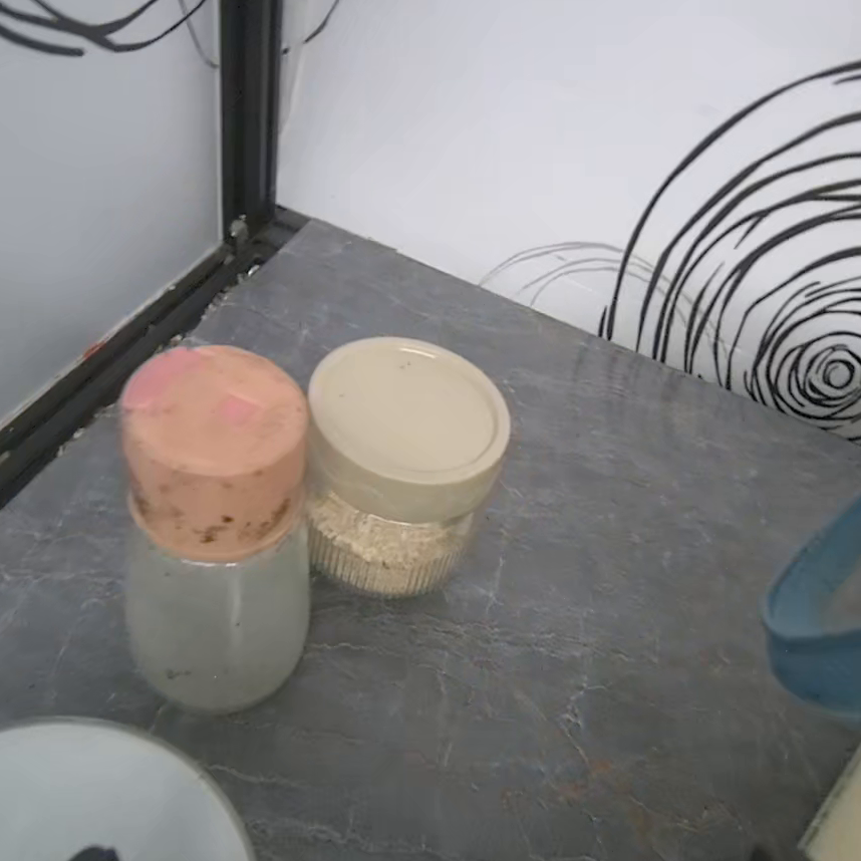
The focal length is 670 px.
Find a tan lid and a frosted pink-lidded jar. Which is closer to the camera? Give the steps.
Tan lid: at (405, 407), depth ≈ 25.8 cm
Frosted pink-lidded jar: at (211, 407), depth ≈ 17.7 cm
Comparison: 17.7 < 25.8
Closer to the camera: frosted pink-lidded jar
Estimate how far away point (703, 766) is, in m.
0.27
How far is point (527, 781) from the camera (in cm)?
25.3
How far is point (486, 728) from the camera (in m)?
0.26
